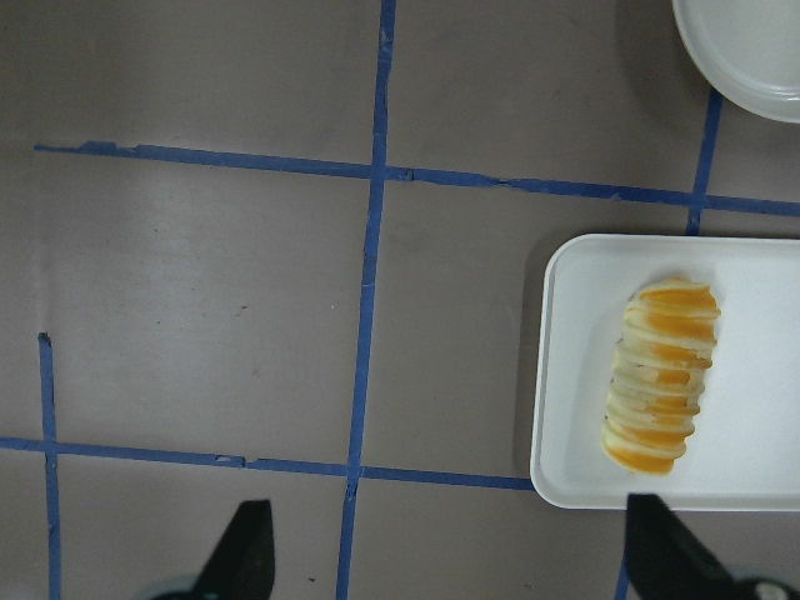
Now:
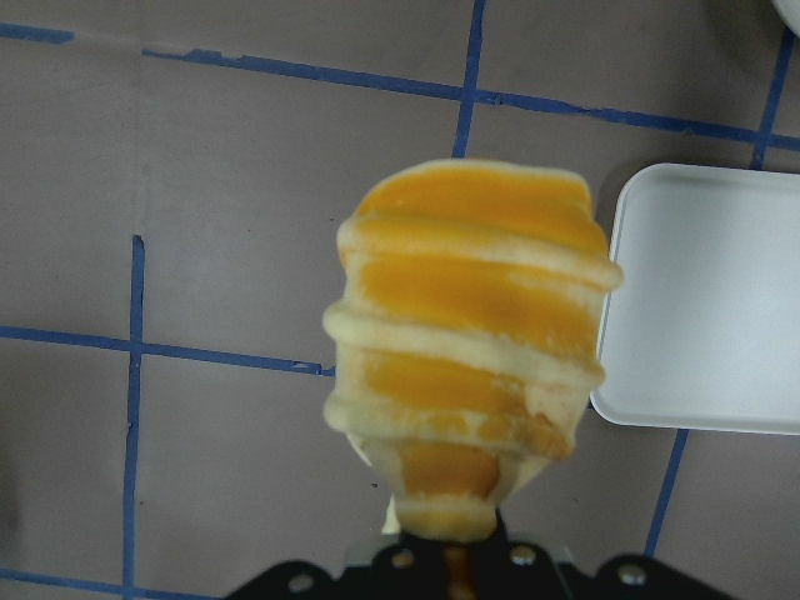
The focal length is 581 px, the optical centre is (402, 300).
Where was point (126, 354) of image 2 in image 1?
[41, 455]
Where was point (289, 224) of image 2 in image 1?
[200, 314]
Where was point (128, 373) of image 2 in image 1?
[44, 474]
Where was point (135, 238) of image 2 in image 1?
[41, 336]
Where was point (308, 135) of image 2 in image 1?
[212, 222]
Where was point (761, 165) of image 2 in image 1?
[698, 229]
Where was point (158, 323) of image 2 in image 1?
[71, 421]
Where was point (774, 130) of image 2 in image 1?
[709, 191]
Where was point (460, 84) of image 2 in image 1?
[369, 162]
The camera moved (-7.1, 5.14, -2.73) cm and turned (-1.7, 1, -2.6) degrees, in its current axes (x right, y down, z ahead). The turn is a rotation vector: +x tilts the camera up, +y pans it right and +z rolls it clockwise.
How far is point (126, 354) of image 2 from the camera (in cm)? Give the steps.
Match in image 1: (41, 455)
Lens distortion: small
With the camera's turn undone = (41, 455) rotated by (1.7, -1, 2.6) degrees = (23, 422)
Parallax in x = 23 - 126 = -103 px
Pixels from centre = 23 - 402 = -379 px
Depth = (focal length * move right - pixels from centre * move ahead) / parallax = (581 * (-7.1) - (-379) * (-2.73)) / (-103) = (-4125.1 - 1034.67) / (-103) = -5159.77 / (-103) = 50.1 cm
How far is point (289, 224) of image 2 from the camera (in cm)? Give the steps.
Match in image 1: (200, 314)
Lens distortion: small
With the camera's turn undone = (200, 314) rotated by (1.7, -1, 2.6) degrees = (189, 287)
Parallax in x = 189 - 289 = -100 px
Pixels from centre = 189 - 402 = -213 px
Depth = (focal length * move right - pixels from centre * move ahead) / parallax = (581 * (-7.1) - (-213) * (-2.73)) / (-100) = (-4125.1 - 581.49) / (-100) = -4706.59 / (-100) = 47.1 cm
